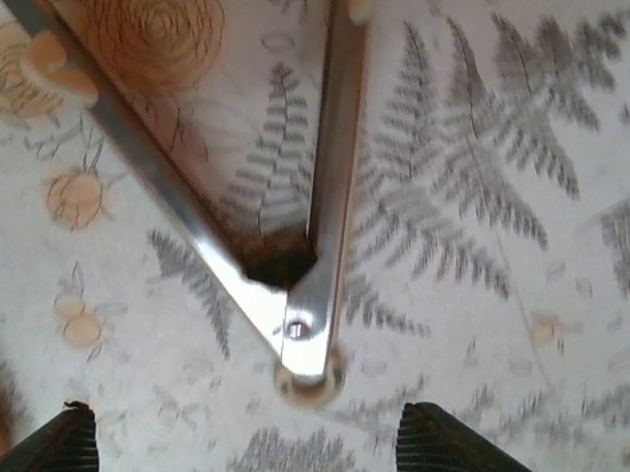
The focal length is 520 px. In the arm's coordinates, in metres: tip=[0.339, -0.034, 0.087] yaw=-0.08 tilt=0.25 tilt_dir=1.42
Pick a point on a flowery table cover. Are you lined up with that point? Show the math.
Flowery table cover: at (506, 276)
Where the gripper would land: (242, 309)
Gap right in the picture ~ 0.087 m
Gap up in the picture ~ 0.008 m
Picture right, in the arm's axes = (cos(yaw), sin(yaw)) = (cos(-0.08), sin(-0.08)) = (0.997, -0.080)
Picture up, in the arm's axes = (-sin(yaw), cos(yaw)) = (0.080, 0.997)
Move = gap right * picture right + gap up * picture up = 0.087 * (0.997, -0.080) + 0.008 * (0.080, 0.997) = (0.087, 0.001) m
Goal = tip + move = (0.339, -0.034) + (0.087, 0.001) = (0.426, -0.033) m
Length of the move = sqrt(0.087**2 + 0.001**2) = 0.087 m
Lined up (within 0.02 m)? 0.087 >= 0.02, so no
